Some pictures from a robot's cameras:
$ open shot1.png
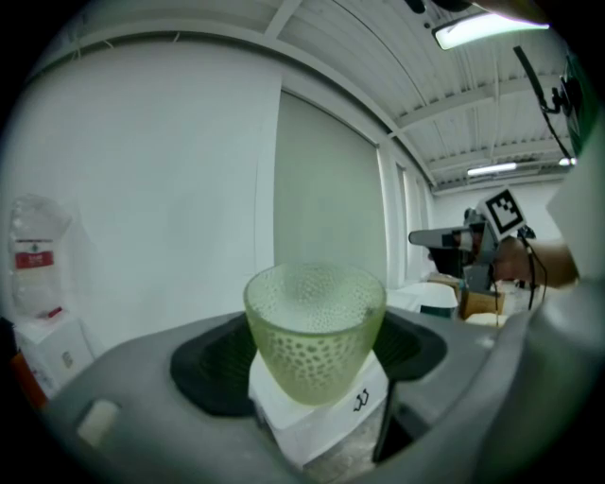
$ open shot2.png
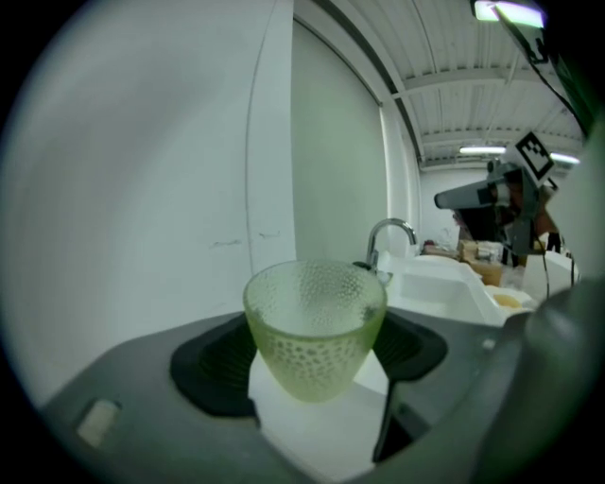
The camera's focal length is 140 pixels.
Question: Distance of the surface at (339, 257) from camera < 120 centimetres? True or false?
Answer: true

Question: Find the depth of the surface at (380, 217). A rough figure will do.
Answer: Looks like 125 centimetres.

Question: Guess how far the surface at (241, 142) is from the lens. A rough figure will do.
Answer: Roughly 21 centimetres.

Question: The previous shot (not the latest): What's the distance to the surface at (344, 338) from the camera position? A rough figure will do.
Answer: The surface at (344, 338) sits about 7 centimetres away.

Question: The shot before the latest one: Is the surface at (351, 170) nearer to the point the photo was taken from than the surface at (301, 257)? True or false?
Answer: false

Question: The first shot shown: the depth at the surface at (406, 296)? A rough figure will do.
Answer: Depth: 87 centimetres.

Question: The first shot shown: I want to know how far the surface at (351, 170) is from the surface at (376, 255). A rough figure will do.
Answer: About 102 centimetres.

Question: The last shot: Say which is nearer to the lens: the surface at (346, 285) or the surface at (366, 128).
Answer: I'd say the surface at (346, 285).

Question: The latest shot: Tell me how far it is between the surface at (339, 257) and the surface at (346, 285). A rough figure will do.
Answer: 64 centimetres or so.

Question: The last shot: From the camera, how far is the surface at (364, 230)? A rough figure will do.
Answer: The camera is 96 centimetres from the surface at (364, 230).

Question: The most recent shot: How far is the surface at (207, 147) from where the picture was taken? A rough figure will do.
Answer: I'd say 18 centimetres.

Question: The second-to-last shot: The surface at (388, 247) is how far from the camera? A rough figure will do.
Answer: Approximately 173 centimetres.

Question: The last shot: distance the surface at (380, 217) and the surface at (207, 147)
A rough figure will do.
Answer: About 138 centimetres apart.

